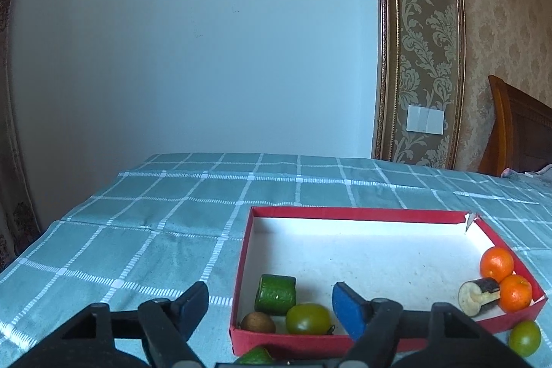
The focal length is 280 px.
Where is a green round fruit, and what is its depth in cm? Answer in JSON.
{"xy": [305, 317], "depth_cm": 19.1}
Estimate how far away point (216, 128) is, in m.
0.818
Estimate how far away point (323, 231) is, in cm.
34.0
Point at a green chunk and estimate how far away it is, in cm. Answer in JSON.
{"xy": [275, 297], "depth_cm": 21.3}
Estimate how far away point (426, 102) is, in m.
0.806
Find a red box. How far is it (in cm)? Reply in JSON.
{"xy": [441, 249], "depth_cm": 31.4}
